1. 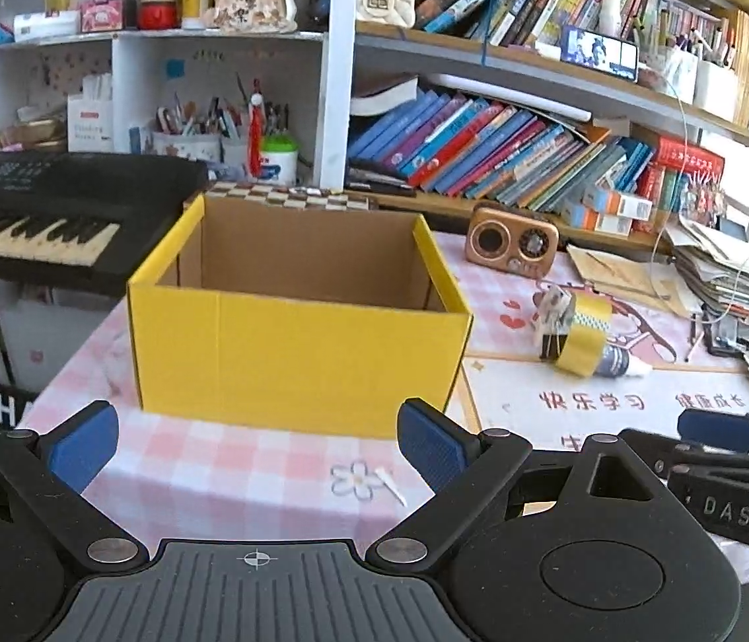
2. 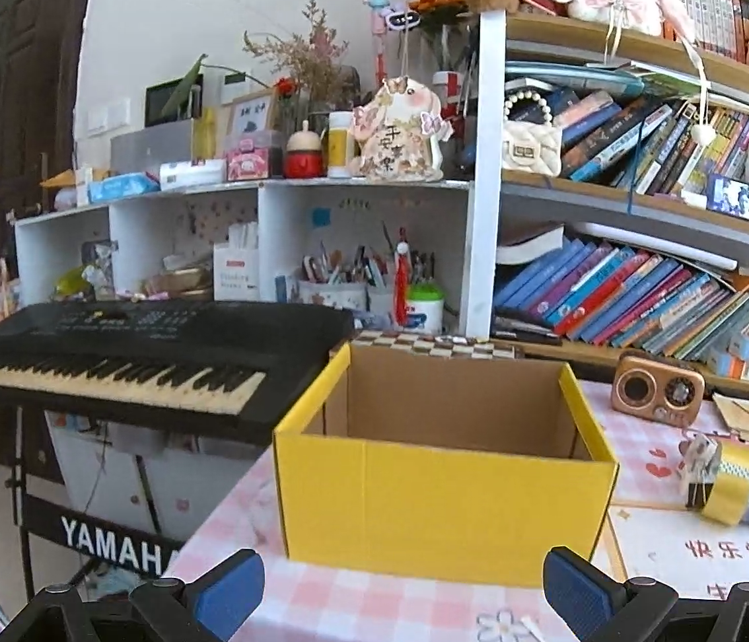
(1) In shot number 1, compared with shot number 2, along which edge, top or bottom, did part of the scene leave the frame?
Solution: Top.
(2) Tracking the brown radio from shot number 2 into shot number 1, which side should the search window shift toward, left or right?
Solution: Left.
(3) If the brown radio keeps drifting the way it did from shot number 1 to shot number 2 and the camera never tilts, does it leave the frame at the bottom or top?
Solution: Bottom.
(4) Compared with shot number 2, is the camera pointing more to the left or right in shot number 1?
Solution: Right.
